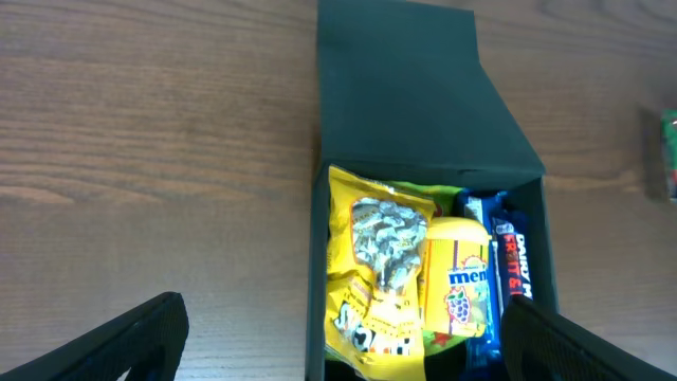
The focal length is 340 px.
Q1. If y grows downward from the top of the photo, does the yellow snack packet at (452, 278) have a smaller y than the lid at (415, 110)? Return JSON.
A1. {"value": "no"}

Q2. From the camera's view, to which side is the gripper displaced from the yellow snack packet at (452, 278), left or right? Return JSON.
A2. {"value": "left"}

